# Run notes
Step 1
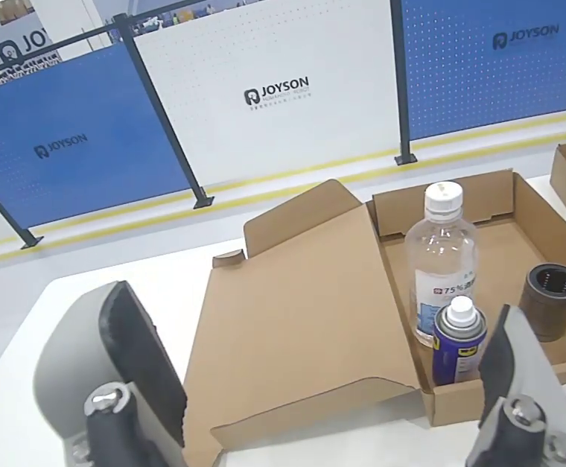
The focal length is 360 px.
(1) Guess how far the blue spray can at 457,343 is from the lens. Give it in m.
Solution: I'd say 0.27 meters.
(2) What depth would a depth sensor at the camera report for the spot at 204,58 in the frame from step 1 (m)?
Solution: Estimated at 2.23 meters.
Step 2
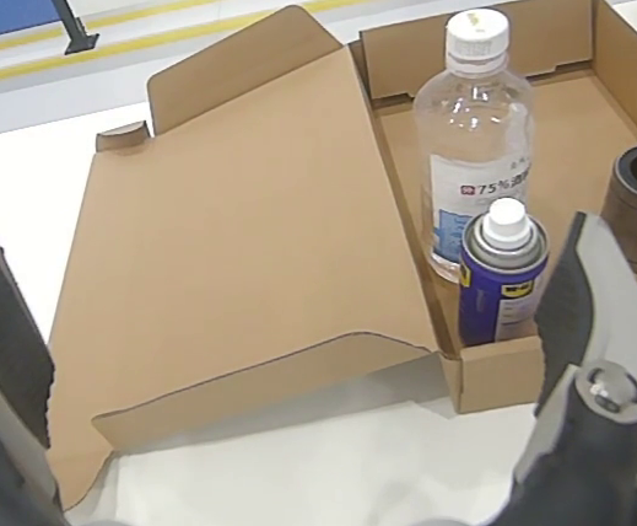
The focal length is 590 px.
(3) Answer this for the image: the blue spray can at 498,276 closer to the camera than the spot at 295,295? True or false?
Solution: true
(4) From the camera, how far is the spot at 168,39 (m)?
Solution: Around 2.21 meters.
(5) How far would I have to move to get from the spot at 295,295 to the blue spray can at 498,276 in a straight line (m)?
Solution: 0.12 meters
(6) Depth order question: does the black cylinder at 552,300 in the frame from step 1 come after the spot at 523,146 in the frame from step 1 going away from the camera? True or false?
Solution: false
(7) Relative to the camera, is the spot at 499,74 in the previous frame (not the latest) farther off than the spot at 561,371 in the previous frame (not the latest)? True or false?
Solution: true
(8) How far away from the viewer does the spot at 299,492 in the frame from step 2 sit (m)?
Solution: Roughly 0.35 meters.
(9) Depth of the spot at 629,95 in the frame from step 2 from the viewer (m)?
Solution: About 0.48 meters.
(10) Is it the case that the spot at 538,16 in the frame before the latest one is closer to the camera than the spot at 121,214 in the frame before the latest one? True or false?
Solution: true
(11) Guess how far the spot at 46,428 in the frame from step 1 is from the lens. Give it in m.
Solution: The depth is 0.42 meters.
